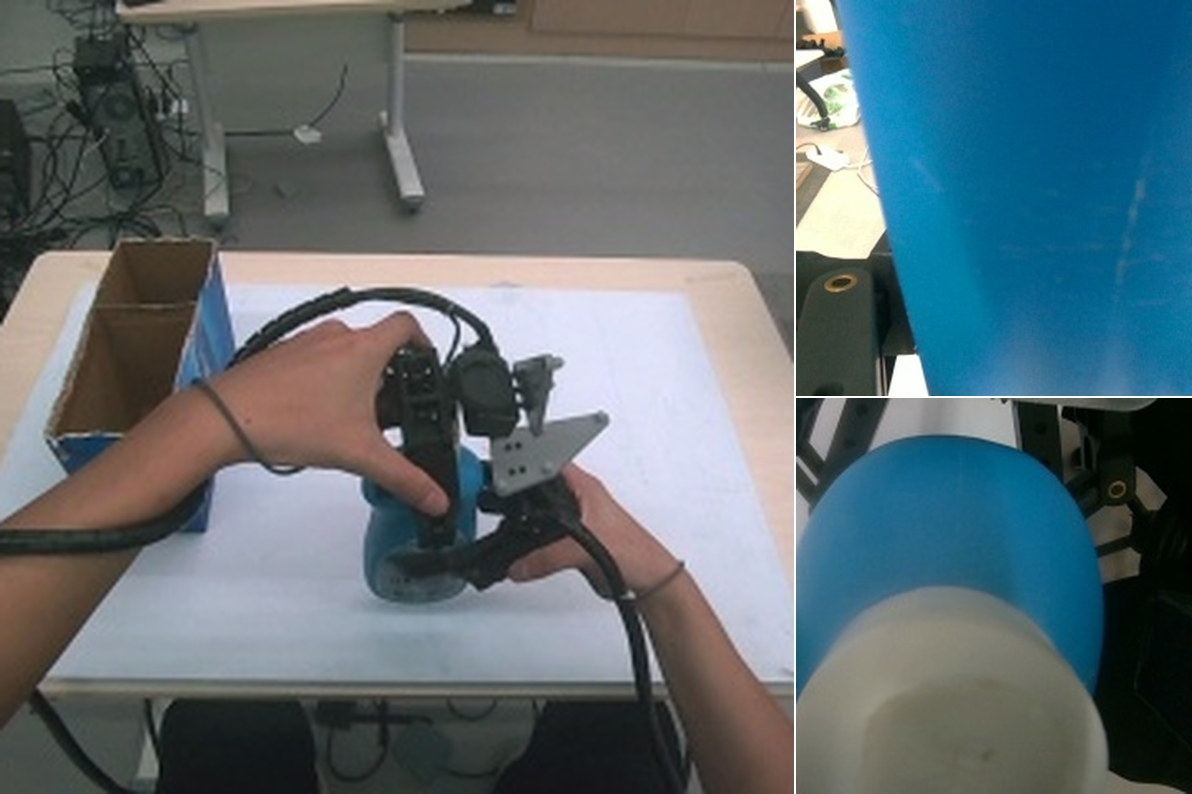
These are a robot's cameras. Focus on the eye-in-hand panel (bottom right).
Tell me the distance from the camera to the cap near (946, 741).
[A] 6.4 cm
[B] 1.6 cm
[C] 4.0 cm
[D] 2.5 cm
[A]
I need to know which is nearer the camera, point (892, 672) or point (1189, 454).
[A] point (892, 672)
[B] point (1189, 454)
[A]
Estimate how far the cap near (946, 741) lies from point (1186, 566) in the physical scene.
[A] 91.8 cm
[B] 172.9 cm
[C] 48.8 cm
[D] 25.9 cm
[C]
